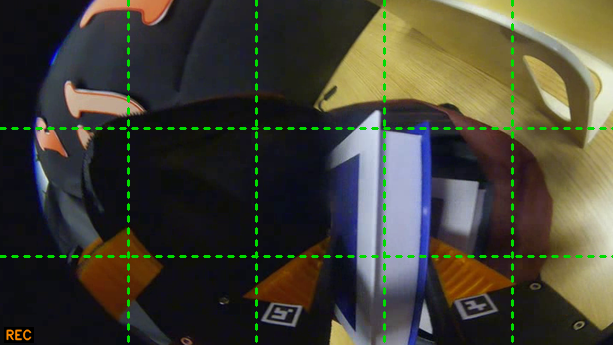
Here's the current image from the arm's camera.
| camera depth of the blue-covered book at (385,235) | 0.087 m |
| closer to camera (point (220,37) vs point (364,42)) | Point (220,37) |
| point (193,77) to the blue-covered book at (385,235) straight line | 0.417 m |
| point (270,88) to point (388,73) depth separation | 0.119 m |
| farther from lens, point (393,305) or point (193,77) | Point (193,77) |
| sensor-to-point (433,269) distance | 0.083 m |
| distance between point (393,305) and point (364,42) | 0.452 m |
